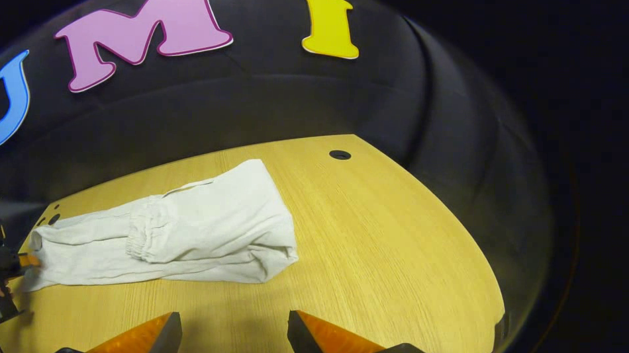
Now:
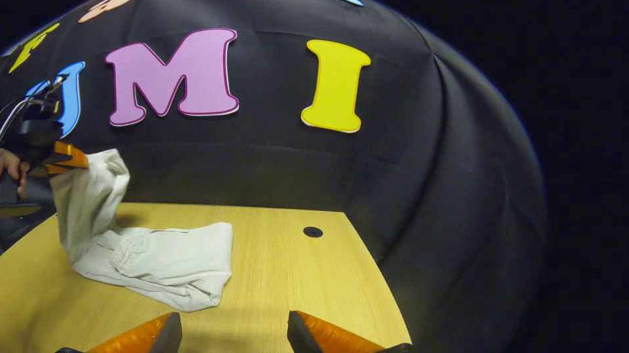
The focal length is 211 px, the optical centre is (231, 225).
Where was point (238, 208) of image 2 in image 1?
[246, 148]
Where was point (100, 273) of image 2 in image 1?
[119, 272]
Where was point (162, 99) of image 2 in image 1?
[135, 47]
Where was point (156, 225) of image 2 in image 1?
[162, 189]
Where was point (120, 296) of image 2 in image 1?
[160, 292]
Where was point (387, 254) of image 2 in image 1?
hidden
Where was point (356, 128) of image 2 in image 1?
[356, 55]
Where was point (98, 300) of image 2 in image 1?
[137, 304]
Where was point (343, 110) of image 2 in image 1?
[341, 40]
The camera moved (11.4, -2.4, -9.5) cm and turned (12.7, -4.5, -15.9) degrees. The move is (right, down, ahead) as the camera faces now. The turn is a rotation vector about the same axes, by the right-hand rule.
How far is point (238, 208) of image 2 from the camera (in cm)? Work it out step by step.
Same point in image 1: (246, 148)
Lens distortion: too large to triangulate
Estimated depth ≈ 67.0 cm
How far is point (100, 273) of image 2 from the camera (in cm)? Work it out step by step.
Same point in image 1: (119, 272)
Lens distortion: too large to triangulate
Estimated depth ≈ 40.7 cm
